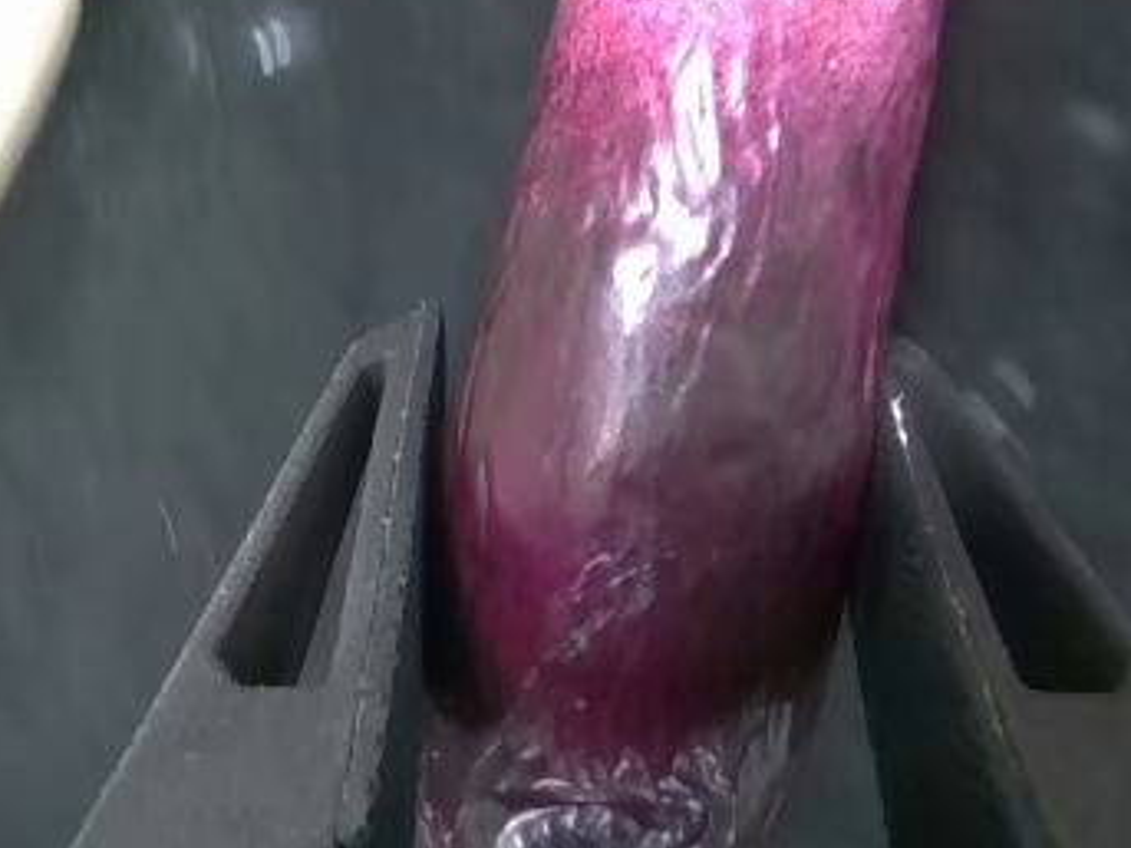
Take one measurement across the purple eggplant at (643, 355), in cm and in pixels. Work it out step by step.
Physical span ~ 4.5 cm
Edge pixels: (475, 328), (875, 394)
Apparent span = sqrt((875 - 475)**2 + (394 - 328)**2) = 405 px
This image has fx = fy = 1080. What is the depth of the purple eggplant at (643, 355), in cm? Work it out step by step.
Depth = focal length * physical span / apparent span = 1080 * 4.5 / 405 = 12.0 cm
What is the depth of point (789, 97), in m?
0.109
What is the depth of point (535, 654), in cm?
11.4
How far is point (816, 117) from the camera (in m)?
0.110
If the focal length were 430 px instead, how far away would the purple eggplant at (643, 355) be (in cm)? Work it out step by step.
Depth = focal length * physical span / apparent span = 430 * 4.5 / 405 = 4.8 cm
